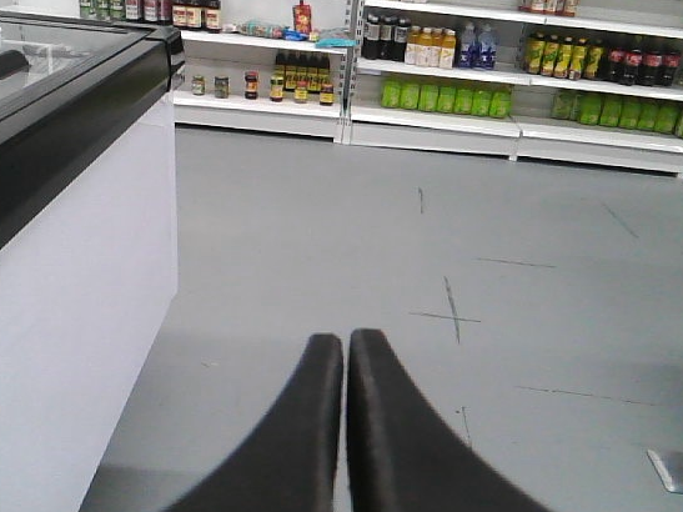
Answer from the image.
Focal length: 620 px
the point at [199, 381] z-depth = 1.496 m
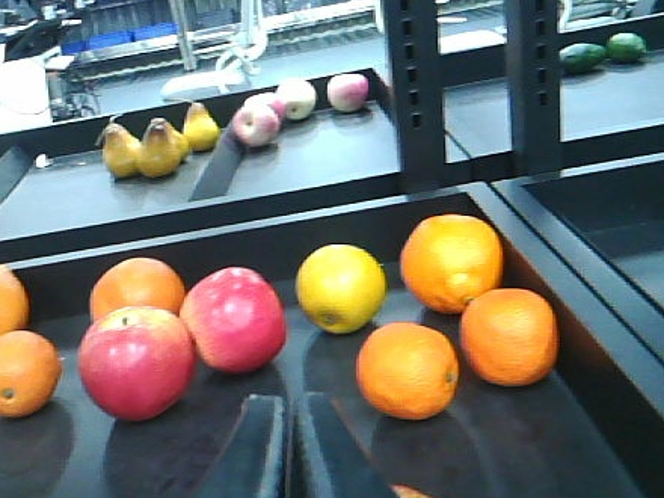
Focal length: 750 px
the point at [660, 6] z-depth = 2.567 m
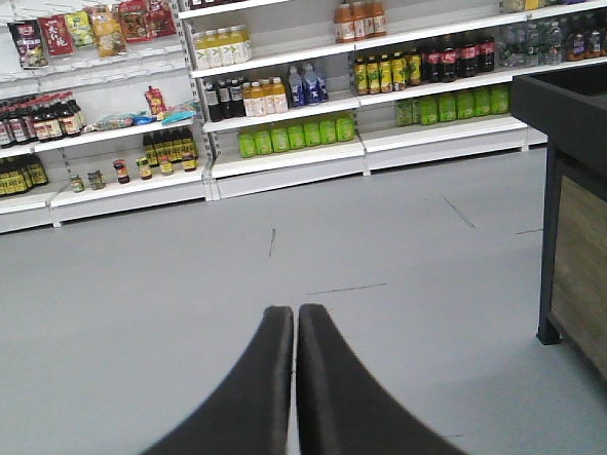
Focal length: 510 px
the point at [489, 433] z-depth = 1.225 m
